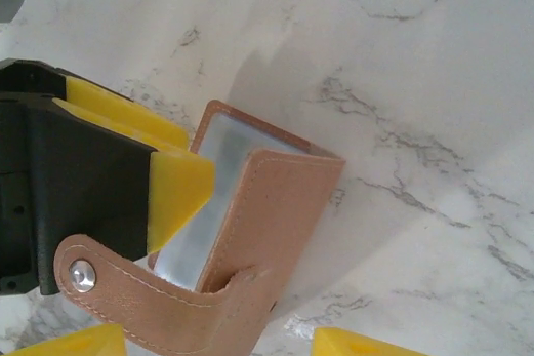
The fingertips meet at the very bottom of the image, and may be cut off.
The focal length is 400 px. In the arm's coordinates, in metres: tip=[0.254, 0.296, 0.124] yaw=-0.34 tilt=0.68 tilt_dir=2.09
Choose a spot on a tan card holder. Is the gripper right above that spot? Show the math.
Tan card holder: pixel (206, 324)
Going straight down, the gripper lands at: (343, 265)
Offset right in the image ≈ -0.013 m
Offset up in the image ≈ -0.002 m
Image right, in the arm's axes = (cos(yaw), sin(yaw)) = (cos(-0.34), sin(-0.34)) = (0.943, -0.333)
Image up, in the arm's axes = (-sin(yaw), cos(yaw)) = (0.333, 0.943)
Move = offset right × image right + offset up × image up = -0.013 × (0.943, -0.333) + (-0.002) × (0.333, 0.943) = (-0.013, 0.002) m
Goal = tip + move = (0.254, 0.296) + (-0.013, 0.002) = (0.241, 0.298) m
Distance to move = √((-0.013)² + 0.002²) = 0.013 m
Lined up (within 0.02 m)? 0.013 < 0.02, so yes
